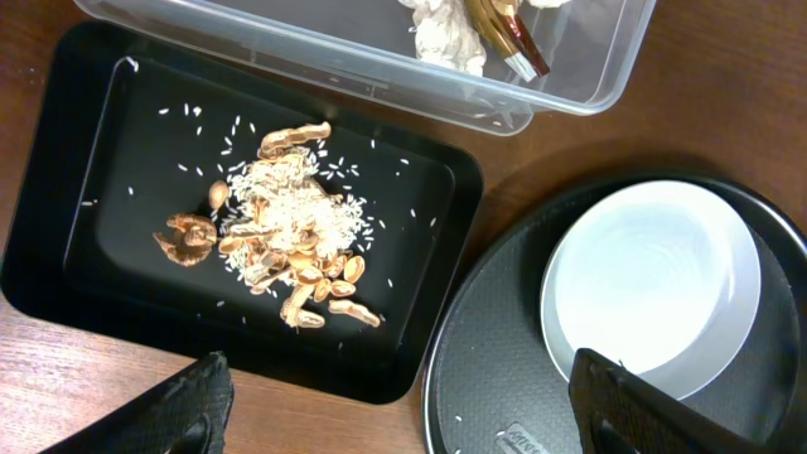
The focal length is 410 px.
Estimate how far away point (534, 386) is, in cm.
34.3
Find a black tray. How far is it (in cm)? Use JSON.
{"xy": [91, 278], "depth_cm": 29.1}
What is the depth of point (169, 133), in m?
0.28
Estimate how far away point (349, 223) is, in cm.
30.5
